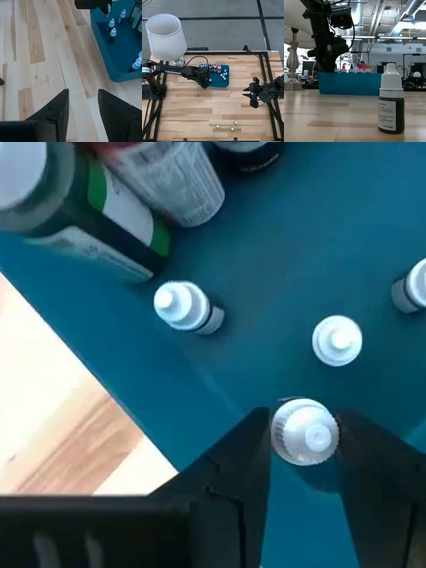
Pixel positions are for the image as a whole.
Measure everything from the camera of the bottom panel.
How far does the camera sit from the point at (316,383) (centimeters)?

16.5 cm.

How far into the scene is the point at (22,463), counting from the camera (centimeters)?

20.2 cm.

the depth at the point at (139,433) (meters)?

0.187 m.

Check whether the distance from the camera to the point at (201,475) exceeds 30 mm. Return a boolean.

True

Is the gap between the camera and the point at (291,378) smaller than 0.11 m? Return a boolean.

False

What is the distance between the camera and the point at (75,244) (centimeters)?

12.6 cm.

